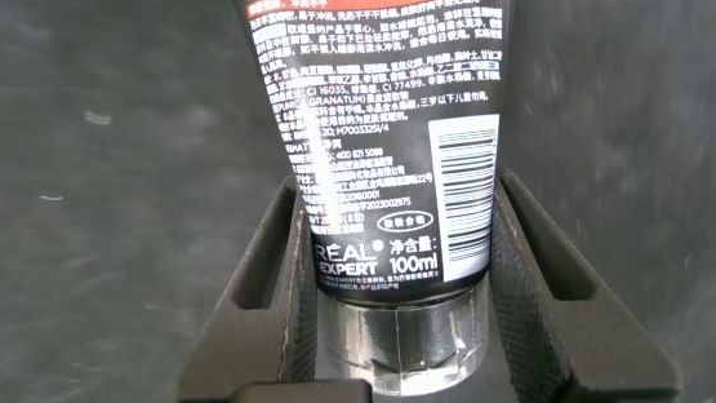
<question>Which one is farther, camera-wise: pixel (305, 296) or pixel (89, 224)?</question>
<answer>pixel (89, 224)</answer>
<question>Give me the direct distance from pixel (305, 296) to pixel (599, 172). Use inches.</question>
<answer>~4.9 in</answer>
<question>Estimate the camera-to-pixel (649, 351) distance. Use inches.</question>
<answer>~2.5 in</answer>
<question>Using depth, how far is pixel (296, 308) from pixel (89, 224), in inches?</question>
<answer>~3.8 in</answer>
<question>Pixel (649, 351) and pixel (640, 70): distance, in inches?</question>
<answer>~4.7 in</answer>
